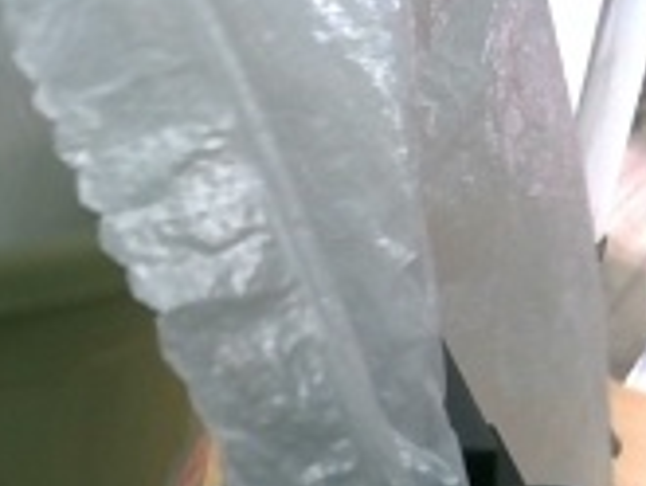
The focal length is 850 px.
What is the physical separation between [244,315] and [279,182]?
0.47 inches

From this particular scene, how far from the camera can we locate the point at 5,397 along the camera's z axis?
15.6 cm

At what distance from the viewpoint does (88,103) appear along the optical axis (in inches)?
2.91

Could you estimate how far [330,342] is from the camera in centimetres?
6.9

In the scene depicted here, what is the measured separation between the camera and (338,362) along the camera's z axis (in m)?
0.07

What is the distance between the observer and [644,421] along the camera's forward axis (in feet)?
1.67

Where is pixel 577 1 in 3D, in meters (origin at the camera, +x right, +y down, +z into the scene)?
(0.489, -0.460, 1.725)

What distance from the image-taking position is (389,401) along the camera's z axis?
0.235 feet

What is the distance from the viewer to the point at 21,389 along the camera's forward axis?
15.7 cm

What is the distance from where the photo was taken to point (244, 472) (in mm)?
67

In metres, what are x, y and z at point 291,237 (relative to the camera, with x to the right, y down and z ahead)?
(-0.003, 0.000, 0.072)

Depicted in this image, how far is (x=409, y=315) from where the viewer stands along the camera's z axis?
2.92 inches

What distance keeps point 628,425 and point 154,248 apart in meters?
0.49

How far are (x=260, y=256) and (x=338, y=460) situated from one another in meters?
0.02

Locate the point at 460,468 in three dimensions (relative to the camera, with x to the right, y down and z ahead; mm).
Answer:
(12, 20, 73)
